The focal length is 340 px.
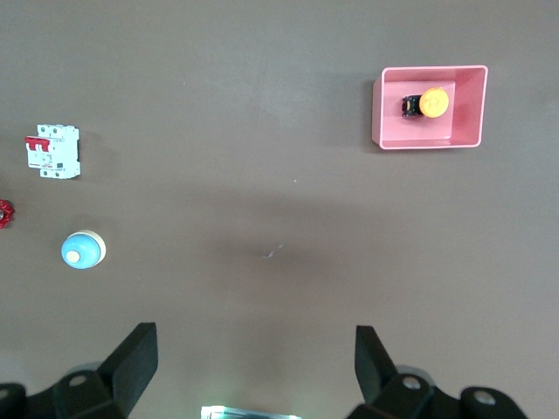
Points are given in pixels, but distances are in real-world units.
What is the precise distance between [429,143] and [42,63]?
599 mm

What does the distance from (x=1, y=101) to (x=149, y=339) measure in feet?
1.912

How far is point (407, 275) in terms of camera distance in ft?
1.951

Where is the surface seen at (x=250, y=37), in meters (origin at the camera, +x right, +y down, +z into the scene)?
(-0.047, -0.261, 0.504)

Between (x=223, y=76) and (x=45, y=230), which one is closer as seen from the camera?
(x=223, y=76)

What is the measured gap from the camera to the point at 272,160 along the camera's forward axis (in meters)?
0.547

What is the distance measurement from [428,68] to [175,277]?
0.513 meters

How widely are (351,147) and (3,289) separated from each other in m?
0.658

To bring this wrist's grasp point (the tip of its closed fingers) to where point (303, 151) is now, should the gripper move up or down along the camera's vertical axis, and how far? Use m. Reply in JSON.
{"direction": "up", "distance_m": 0.155}

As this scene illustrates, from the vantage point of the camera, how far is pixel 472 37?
50.6 centimetres

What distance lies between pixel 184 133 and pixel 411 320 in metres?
0.516

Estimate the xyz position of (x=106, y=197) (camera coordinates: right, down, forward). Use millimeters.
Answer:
(-291, -22, 559)

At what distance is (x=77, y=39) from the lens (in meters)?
0.503

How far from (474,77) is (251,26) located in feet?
1.084

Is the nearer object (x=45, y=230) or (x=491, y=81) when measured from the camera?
(x=491, y=81)

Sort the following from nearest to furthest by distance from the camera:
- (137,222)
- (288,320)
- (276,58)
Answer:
(276,58)
(137,222)
(288,320)

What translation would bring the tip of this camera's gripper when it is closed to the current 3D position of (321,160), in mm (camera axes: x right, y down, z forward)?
(76, -142, 384)

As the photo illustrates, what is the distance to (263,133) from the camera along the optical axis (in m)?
0.537

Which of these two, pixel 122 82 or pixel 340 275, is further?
pixel 340 275

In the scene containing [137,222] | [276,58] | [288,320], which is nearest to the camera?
[276,58]

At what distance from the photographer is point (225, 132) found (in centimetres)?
53.6

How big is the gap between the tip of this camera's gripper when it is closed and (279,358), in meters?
0.517

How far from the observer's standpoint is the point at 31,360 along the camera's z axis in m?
0.631

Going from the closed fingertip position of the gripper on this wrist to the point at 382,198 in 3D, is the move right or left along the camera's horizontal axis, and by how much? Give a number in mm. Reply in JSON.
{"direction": "right", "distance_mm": 178}

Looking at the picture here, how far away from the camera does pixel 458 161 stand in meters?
0.549

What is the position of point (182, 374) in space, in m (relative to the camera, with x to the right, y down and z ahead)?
(-0.188, 0.311, 0.639)

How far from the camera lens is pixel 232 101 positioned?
525 millimetres
